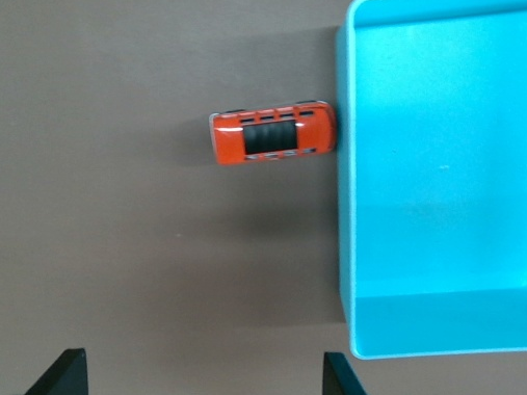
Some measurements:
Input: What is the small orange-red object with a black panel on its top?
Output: A toy vehicle
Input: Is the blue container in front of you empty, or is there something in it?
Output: It looks empty
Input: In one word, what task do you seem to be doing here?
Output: Tidying
Input: Up or down, and how much, to bring the fingers in line with the box at pixel (441, 173) in the wrist camera picture in centimeters?
Output: Up: 7.4cm.
